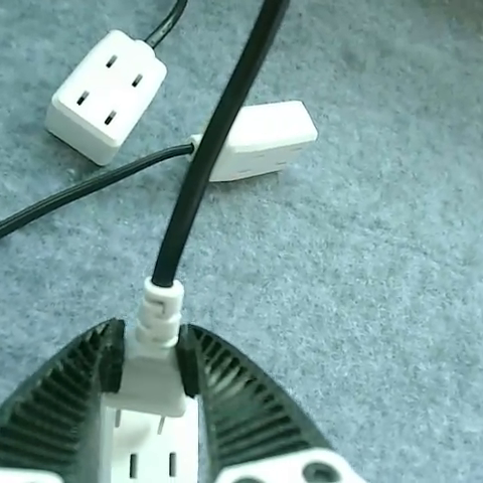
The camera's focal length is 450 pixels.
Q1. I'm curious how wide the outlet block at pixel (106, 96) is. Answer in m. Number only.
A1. 0.03

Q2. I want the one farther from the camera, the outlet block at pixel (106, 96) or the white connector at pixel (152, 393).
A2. outlet block

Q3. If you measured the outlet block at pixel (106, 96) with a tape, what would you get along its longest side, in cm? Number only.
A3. 5

